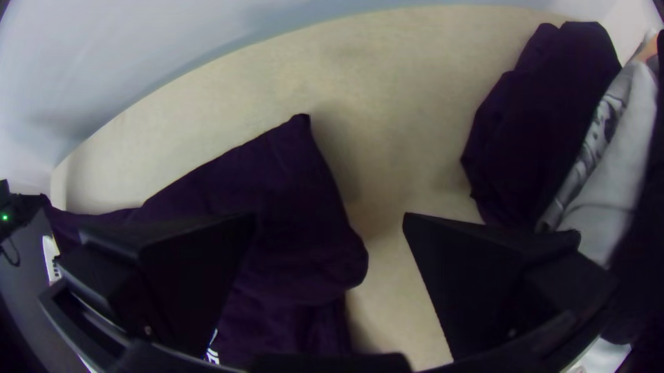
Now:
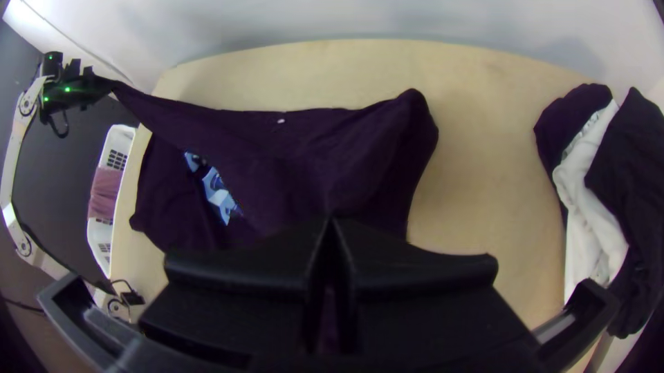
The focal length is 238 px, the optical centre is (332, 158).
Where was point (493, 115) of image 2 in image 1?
[358, 164]
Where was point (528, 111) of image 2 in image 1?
[443, 122]
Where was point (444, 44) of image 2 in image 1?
[251, 46]
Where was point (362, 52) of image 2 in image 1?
[150, 115]
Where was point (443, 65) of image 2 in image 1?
[247, 91]
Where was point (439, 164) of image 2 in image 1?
hidden
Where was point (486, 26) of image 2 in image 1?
out of view
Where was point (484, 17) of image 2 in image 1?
out of view
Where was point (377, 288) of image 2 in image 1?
on the gripper
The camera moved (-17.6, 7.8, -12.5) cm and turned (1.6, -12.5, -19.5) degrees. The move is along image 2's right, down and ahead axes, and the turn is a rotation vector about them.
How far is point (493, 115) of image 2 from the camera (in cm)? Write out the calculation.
In image 1: (358, 164)
Lens distortion: too large to triangulate
Depth ≈ 26.9 cm
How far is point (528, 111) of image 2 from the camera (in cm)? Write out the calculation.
In image 1: (443, 122)
Lens distortion: too large to triangulate
Depth ≈ 25.1 cm
